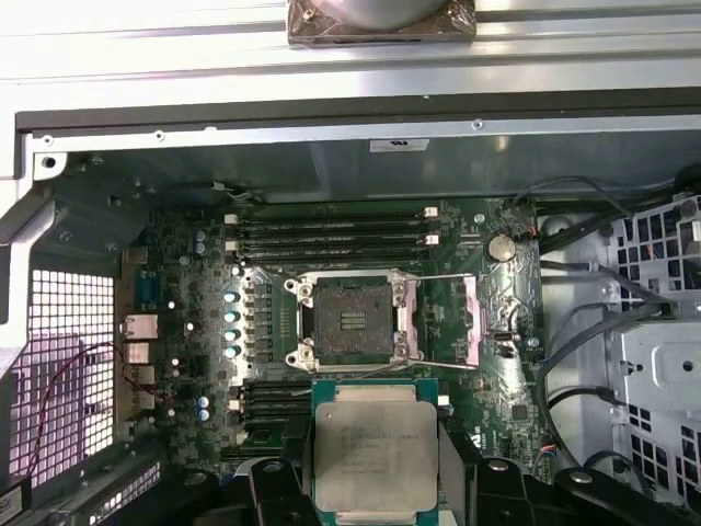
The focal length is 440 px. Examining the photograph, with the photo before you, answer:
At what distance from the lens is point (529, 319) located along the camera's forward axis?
32.5 cm

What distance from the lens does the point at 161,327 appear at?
0.311 m

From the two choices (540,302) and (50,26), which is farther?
(50,26)

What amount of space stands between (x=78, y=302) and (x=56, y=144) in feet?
0.353

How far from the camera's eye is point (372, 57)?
366 mm

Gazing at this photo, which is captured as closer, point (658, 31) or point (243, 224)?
point (243, 224)

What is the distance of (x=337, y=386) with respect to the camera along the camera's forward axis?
166 millimetres

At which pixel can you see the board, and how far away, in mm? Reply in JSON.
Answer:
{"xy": [196, 317], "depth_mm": 330}

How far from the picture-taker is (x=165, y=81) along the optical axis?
14.43 inches

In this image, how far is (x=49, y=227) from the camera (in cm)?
20.4

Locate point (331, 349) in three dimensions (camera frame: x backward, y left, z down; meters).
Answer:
(-0.324, 0.012, 0.060)

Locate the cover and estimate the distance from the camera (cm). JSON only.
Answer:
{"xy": [448, 319], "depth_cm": 32.7}

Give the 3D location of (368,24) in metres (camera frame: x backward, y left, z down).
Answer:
(-0.353, -0.017, -0.199)

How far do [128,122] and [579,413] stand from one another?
357 millimetres

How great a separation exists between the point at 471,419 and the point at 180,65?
37.2 cm

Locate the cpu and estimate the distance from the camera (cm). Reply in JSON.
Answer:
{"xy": [377, 455], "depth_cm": 15.3}

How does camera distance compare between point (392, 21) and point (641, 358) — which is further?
point (392, 21)

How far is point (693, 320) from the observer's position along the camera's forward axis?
25.0 cm

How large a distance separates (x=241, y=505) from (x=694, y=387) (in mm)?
260

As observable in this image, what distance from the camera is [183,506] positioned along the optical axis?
9.4 cm
